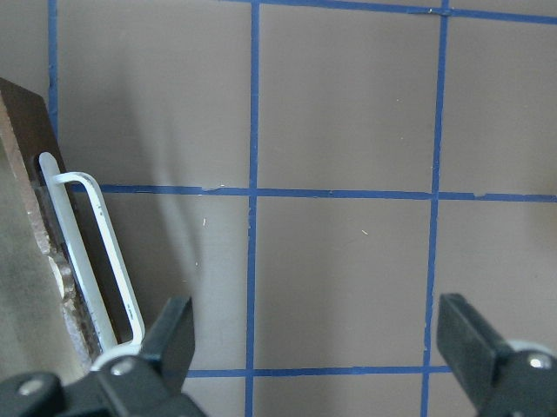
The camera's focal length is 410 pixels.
Operator: How far should the fingers shift up or down, in the wrist frame, to be in line with the long white bar handle?
[A] down: 2 centimeters [B] up: 2 centimeters
Robot: [B]
Operator: From the wrist camera, does the long white bar handle show up left or right of the gripper?
[A] left [B] right
Robot: [A]
Operator: Suppose you drive the end effector forward by 30 centimeters. Would you still come up short of the long white bar handle?
[A] No [B] Yes
Robot: [A]
